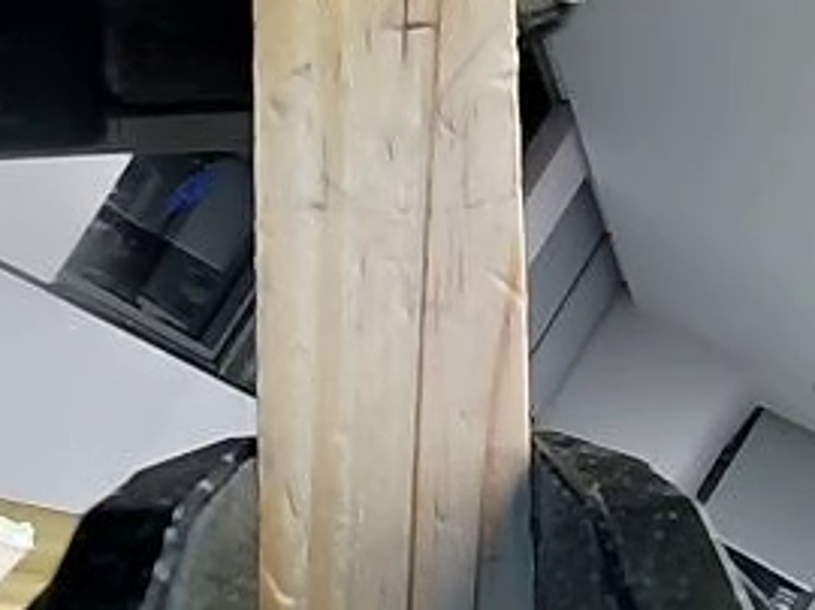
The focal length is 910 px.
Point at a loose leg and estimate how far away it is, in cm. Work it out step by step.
Pixel: (390, 131)
Endpoints: (261, 404), (526, 399)
Apparent size = sqrt((526 - 261)^2 + (404 - 399)^2) = 265 px
True size ≈ 2.8 cm
Distance from the camera = focal length * true size / apparent size = 910 * 2.8 / 265 = 9.6 cm
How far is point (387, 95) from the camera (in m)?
0.101
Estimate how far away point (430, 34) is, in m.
0.101
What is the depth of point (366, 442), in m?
0.097
